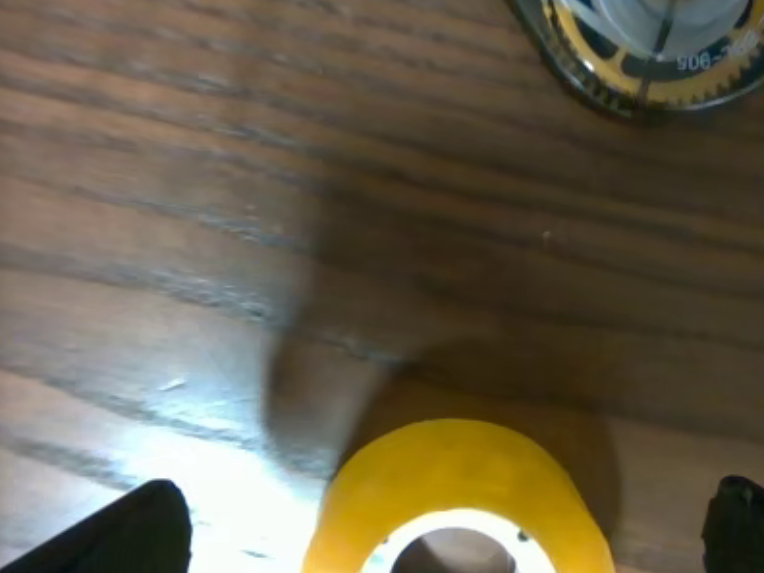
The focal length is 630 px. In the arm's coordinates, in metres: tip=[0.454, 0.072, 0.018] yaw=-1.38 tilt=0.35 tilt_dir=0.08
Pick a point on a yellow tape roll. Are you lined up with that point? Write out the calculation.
Yellow tape roll: pixel (460, 467)
Where the gripper would land: (436, 506)
Error right in the image ≈ 0.004 m
Error up in the image ≈ 0.005 m
Image right, in the arm's axes = (cos(yaw), sin(yaw)) = (cos(-1.38), sin(-1.38)) = (0.190, -0.982)
Image up, in the arm's axes = (-sin(yaw), cos(yaw)) = (0.982, 0.190)
Move = error right * image right + error up * image up = 0.004 * (0.190, -0.982) + 0.005 * (0.982, 0.190) = (0.006, -0.003) m
New position = tip + move = (0.454, 0.072) + (0.006, -0.003) = (0.460, 0.069) m
Length of the move = sqrt(0.006^2 + (-0.003)^2) = 0.007 m
Lined up (within 0.02 m)? 0.007 < 0.02, so yes
